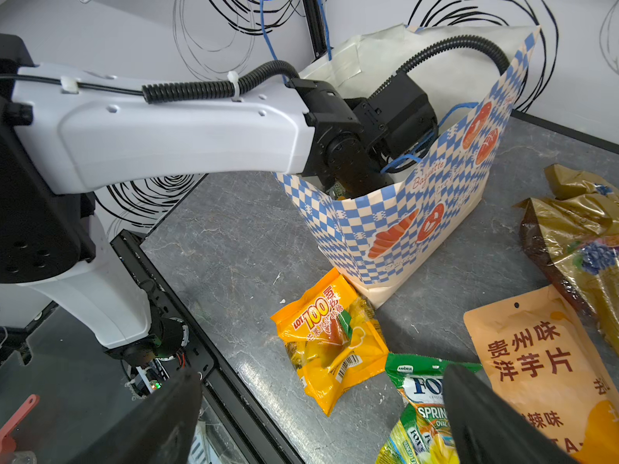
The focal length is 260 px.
Compare the depth of the paper bag at [380, 225] and point [371, 262]. Which is farther? Farther: point [371, 262]
camera to the gold-brown foil pack at [608, 258] distance pls I'd say 33.6 centimetres.
What's the camera's distance to the green-yellow pack at [420, 401]? The camera is 32.1 centimetres from the green-yellow pack at [420, 401].
How far back from the lens is the orange-tan pouch at [540, 370]? About 33.1 centimetres.
